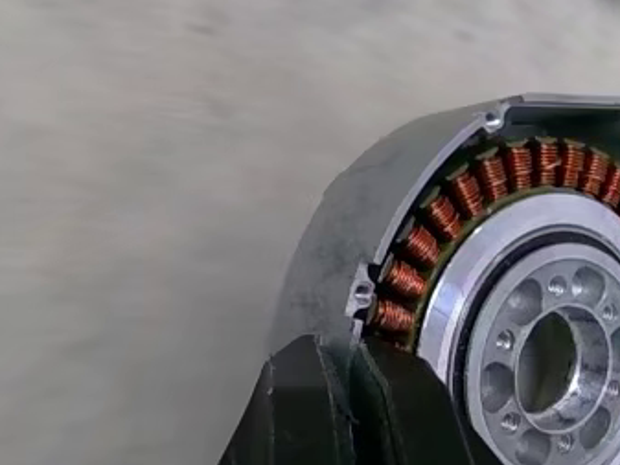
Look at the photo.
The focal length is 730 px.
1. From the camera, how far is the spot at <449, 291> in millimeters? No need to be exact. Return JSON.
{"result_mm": 103}
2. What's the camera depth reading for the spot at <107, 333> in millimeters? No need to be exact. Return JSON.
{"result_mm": 122}
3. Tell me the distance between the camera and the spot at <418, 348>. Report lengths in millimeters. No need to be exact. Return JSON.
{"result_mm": 100}
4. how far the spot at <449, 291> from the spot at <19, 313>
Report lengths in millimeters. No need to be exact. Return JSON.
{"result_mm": 69}
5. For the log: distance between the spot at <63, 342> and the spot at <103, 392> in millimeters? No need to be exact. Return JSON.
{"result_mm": 11}
